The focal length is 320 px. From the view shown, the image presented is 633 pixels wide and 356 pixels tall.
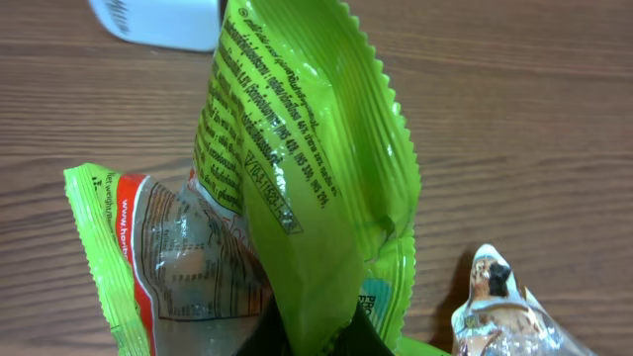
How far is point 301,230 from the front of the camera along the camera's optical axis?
7.1 centimetres

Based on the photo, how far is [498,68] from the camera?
304mm

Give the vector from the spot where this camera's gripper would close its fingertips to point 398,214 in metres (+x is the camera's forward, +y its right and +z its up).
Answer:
(-0.013, 0.022, 0.025)

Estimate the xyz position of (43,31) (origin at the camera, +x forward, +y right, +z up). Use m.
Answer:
(0.252, -0.215, 0.115)

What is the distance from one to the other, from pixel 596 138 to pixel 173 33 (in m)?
0.387

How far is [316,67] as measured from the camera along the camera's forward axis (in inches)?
3.30

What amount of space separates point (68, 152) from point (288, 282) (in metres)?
0.243

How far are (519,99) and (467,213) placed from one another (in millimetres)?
127

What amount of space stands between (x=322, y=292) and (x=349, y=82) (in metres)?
0.051

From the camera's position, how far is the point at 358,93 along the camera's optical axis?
8.0 cm

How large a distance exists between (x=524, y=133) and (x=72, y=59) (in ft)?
1.274

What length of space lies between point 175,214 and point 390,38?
0.260 m

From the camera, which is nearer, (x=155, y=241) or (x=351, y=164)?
(x=351, y=164)

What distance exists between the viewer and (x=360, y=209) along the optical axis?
0.281ft

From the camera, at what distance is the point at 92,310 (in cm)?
21.2

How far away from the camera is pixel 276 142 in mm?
73

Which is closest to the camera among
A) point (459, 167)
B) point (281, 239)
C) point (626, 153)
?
point (281, 239)

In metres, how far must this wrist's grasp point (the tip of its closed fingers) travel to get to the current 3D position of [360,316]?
0.029

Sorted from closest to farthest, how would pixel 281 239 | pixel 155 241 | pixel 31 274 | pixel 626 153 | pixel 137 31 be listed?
pixel 281 239, pixel 155 241, pixel 31 274, pixel 137 31, pixel 626 153

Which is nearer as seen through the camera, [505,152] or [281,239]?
[281,239]

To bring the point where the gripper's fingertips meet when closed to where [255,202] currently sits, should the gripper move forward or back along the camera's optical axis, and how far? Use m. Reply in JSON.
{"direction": "back", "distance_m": 0.021}

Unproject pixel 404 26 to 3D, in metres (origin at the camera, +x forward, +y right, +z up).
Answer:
(0.301, 0.085, 0.142)

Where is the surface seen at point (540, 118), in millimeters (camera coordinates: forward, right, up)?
(298, 212, 55)

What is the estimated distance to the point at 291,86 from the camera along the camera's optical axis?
0.079 m

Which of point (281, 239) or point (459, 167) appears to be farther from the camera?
point (459, 167)

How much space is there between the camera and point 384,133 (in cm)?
7.9

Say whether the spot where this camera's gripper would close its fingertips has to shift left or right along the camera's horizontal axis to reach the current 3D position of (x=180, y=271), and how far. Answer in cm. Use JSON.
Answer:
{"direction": "left", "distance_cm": 4.5}
